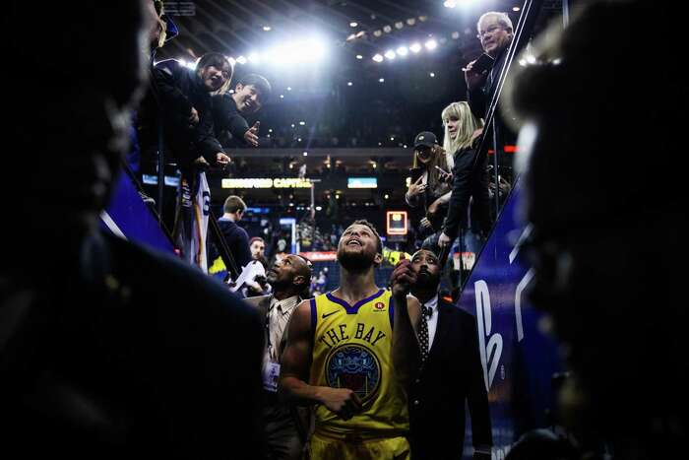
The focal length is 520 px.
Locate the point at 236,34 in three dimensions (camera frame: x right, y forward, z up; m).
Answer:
(-3.19, 15.52, 5.77)

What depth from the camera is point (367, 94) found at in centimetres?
2652

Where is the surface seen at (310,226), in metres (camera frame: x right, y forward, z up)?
(-1.78, 27.48, 0.21)

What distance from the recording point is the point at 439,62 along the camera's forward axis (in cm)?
1950

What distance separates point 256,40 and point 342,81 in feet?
28.4

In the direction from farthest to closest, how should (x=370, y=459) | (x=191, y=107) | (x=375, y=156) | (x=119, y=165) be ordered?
1. (x=375, y=156)
2. (x=191, y=107)
3. (x=370, y=459)
4. (x=119, y=165)

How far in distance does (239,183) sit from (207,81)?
23951mm

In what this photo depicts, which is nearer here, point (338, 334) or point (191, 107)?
point (338, 334)

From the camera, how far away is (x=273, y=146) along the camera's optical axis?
27.6 meters

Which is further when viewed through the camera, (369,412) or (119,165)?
(369,412)

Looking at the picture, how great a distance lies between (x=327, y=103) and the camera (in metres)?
27.9

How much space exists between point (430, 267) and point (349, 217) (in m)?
26.9

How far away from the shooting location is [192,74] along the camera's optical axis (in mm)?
4020

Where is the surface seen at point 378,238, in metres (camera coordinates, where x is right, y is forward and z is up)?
(0.23, 3.60, -0.06)

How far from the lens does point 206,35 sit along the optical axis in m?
15.4

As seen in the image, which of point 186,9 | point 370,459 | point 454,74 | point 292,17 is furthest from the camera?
point 454,74

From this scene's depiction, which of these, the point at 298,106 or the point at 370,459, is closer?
the point at 370,459

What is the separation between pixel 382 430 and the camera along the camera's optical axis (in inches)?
106

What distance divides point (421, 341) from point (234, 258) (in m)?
3.47

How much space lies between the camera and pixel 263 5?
557 inches

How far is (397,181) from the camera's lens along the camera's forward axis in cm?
2814

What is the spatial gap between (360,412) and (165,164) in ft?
7.61

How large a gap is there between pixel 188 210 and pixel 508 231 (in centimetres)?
270
